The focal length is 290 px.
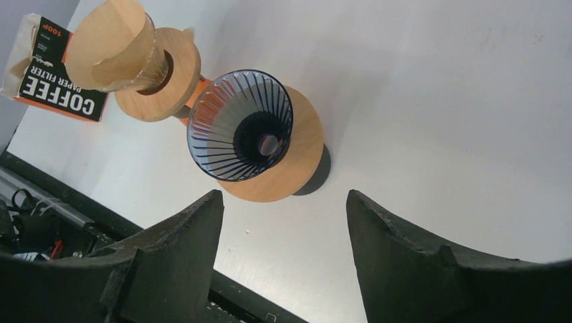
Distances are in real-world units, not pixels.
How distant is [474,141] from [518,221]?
4.07 inches

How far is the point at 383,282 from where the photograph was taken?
93 millimetres

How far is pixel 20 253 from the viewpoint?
18.22 inches

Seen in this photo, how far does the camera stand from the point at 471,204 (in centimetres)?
34.4

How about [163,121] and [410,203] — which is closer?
[410,203]

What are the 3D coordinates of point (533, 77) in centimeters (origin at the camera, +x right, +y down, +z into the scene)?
(30.3, -10.2, 35.0)

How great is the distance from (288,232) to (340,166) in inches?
4.55

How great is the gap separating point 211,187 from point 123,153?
19.5 centimetres

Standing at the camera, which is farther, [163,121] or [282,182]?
[163,121]

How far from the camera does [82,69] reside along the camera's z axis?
0.938 ft

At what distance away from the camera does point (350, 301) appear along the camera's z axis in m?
0.364

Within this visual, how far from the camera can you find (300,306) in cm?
38.2

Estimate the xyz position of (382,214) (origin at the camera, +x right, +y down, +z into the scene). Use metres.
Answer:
(0.035, 0.019, 0.106)

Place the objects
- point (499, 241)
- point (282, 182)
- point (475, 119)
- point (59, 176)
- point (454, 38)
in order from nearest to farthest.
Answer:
point (282, 182) < point (499, 241) < point (475, 119) < point (454, 38) < point (59, 176)

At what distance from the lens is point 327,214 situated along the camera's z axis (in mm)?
394

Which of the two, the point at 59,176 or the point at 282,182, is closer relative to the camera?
the point at 282,182

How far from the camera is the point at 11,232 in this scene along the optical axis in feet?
1.414

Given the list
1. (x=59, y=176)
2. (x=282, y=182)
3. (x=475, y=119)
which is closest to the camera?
(x=282, y=182)

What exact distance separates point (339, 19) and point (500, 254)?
38.4cm

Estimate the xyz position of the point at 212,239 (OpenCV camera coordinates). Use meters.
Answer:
(-0.032, 0.034, 0.126)

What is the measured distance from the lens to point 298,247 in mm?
397

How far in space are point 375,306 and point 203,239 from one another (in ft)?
0.222

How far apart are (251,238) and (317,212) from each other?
104mm
